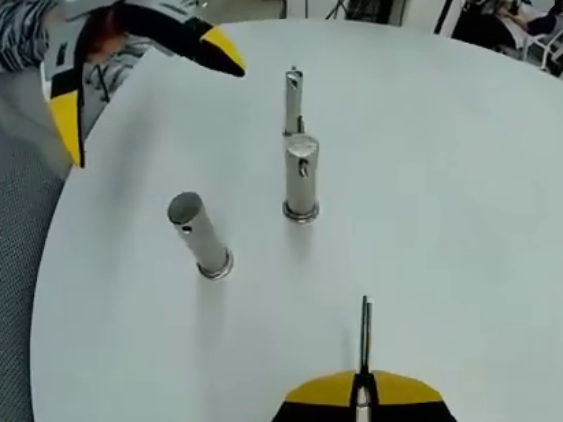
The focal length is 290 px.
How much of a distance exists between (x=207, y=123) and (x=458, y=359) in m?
0.29

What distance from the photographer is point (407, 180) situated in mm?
229

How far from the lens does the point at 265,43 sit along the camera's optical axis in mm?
388

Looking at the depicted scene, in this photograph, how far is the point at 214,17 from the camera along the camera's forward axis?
248.4 cm

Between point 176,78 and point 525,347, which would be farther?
point 176,78

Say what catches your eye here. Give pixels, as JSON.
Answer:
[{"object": "thin cotter pin", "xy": [365, 336]}]

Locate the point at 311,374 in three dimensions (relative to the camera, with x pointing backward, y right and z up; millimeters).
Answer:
(-150, 14, -95)

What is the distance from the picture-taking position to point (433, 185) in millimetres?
225

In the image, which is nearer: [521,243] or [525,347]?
[525,347]

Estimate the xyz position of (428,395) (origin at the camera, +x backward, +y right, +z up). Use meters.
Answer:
(-0.071, 0.045, -0.060)

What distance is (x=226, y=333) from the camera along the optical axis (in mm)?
167

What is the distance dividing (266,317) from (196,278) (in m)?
0.06

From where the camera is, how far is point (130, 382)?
0.489 ft

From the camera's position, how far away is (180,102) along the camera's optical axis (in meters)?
0.31

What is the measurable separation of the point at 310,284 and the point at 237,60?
6.81 inches

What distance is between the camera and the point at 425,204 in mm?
214

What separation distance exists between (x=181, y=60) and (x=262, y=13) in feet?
8.97

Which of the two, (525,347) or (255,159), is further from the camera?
(255,159)
